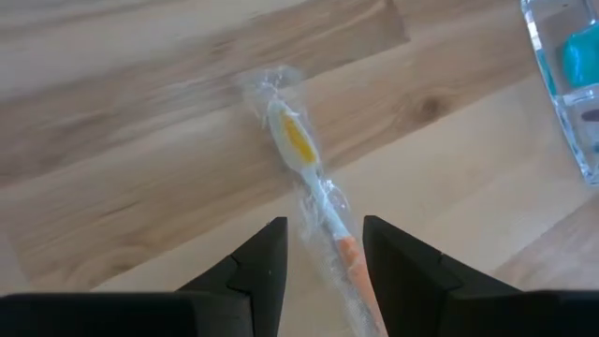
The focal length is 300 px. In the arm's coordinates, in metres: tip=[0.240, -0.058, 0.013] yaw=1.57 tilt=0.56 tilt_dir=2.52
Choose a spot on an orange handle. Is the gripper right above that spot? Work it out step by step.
Orange handle: at (348, 246)
Where the gripper would land: (305, 220)
Error right in the image ~ 0.021 m
Error up in the image ~ -0.013 m
Image right, in the arm's axes = (cos(yaw), sin(yaw)) = (cos(1.57), sin(1.57)) = (0.001, 1.000)
Image up, in the arm's axes = (-sin(yaw), cos(yaw)) = (-1.000, 0.001)
Move = error right * image right + error up * image up = 0.021 * (0.001, 1.000) + (-0.013) * (-1.000, 0.001) = (0.013, 0.021) m
New position = tip + move = (0.240, -0.058) + (0.013, 0.021) = (0.253, -0.037) m
Distance to move = sqrt(0.013**2 + 0.021**2) = 0.025 m
Lined up (within 0.02 m)? 0.025 >= 0.02, so no
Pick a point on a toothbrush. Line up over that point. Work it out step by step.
Toothbrush: at (294, 141)
Where the gripper would land: (305, 220)
Error right in the image ~ -0.005 m
Error up in the image ~ 0.034 m
Image right, in the arm's axes = (cos(yaw), sin(yaw)) = (cos(1.57), sin(1.57)) = (0.001, 1.000)
Image up, in the arm's axes = (-sin(yaw), cos(yaw)) = (-1.000, 0.001)
Move = error right * image right + error up * image up = -0.005 * (0.001, 1.000) + 0.034 * (-1.000, 0.001) = (-0.034, -0.005) m
New position = tip + move = (0.240, -0.058) + (-0.034, -0.005) = (0.206, -0.063) m
Distance to move = sqrt((-0.034)**2 + (-0.005)**2) = 0.034 m
Lined up before moving (within 0.02 m)? 0.034 >= 0.02, so no
